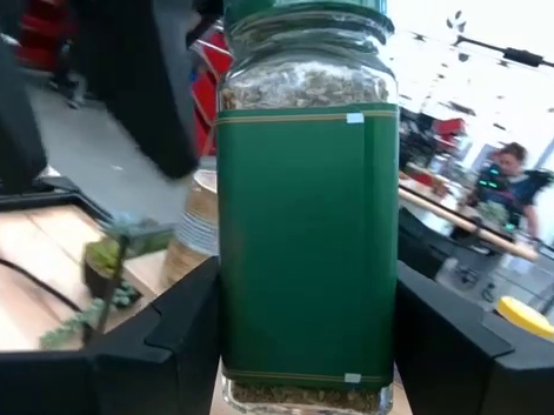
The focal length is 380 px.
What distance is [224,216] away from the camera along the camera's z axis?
0.09 metres

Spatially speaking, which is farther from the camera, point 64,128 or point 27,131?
point 64,128

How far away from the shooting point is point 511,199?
2.80 m

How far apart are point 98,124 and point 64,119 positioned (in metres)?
0.34

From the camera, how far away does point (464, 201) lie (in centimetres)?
262.2

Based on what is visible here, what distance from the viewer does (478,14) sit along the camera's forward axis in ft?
12.03

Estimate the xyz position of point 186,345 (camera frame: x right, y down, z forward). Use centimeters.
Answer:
(-1.5, 2.3, 6.4)

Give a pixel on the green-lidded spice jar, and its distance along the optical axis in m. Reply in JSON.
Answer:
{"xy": [309, 208], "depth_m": 0.083}

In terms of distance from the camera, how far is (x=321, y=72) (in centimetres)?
8.1

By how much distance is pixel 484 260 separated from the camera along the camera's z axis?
2460 millimetres

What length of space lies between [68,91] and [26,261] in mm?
4327

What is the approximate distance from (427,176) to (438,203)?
33.9cm

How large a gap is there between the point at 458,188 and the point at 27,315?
2.77 m

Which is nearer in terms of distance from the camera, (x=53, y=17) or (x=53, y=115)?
(x=53, y=115)

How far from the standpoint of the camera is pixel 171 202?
2779 millimetres

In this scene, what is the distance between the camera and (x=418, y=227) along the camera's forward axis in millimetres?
2623

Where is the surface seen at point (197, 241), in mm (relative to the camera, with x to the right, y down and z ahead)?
(-69, 30, 328)

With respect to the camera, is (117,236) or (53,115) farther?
(53,115)
